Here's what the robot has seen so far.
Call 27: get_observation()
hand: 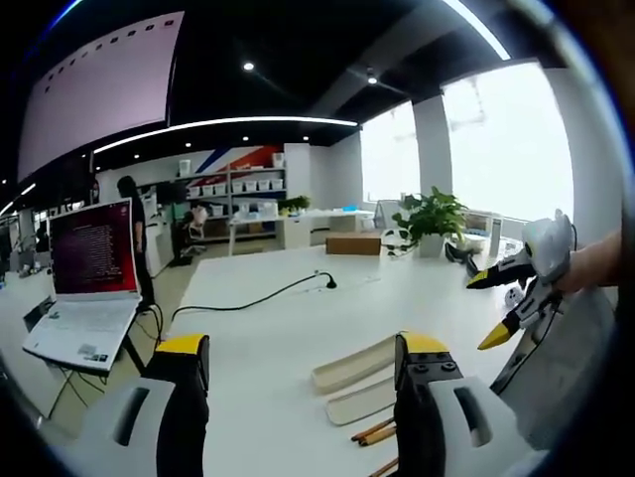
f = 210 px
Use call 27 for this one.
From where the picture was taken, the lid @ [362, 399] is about 0.3m away.
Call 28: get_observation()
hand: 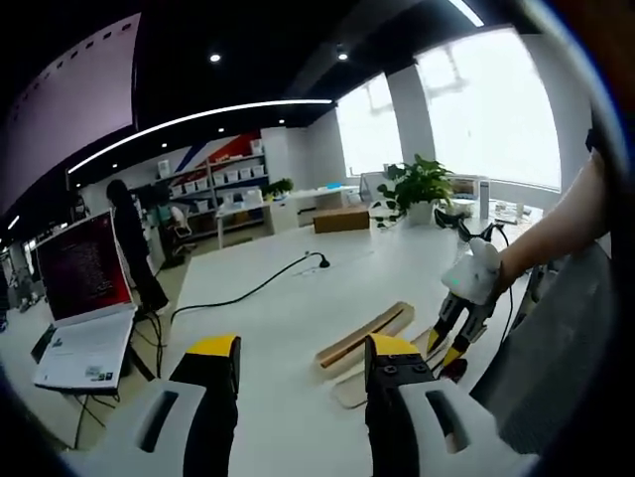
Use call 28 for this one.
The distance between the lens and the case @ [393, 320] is 0.4m.
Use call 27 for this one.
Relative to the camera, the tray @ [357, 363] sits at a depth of 0.4m.
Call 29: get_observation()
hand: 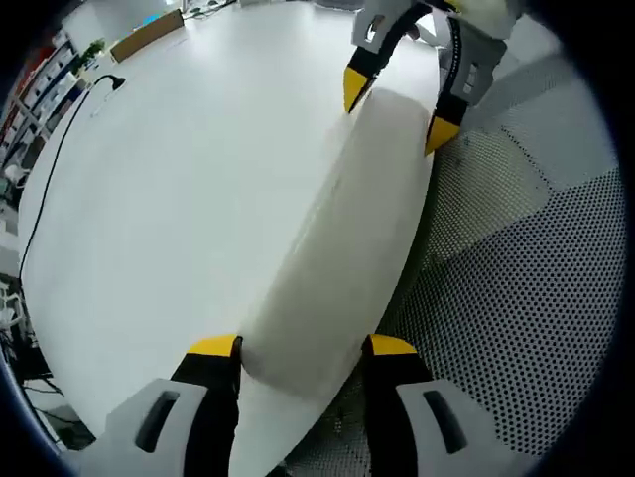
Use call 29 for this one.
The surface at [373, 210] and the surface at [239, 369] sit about 0.1m from each other.
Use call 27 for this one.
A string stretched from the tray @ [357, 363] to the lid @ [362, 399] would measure 0.1m.
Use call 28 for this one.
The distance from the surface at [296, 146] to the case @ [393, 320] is 6.5m.
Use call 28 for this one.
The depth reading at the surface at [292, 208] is 3.3m.
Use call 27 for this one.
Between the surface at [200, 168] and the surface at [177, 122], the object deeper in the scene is the surface at [200, 168].
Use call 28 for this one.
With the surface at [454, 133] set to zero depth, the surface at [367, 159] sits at 2.0m.
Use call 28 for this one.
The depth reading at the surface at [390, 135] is 3.3m.
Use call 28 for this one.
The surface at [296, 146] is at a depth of 6.1m.
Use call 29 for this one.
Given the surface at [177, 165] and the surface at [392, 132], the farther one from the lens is the surface at [177, 165].
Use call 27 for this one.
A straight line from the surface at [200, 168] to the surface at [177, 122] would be 2.0m long.
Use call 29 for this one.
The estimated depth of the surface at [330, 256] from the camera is 0.1m.
